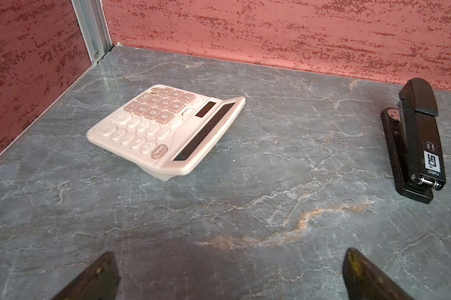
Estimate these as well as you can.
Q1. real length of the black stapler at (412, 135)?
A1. 14.3cm.

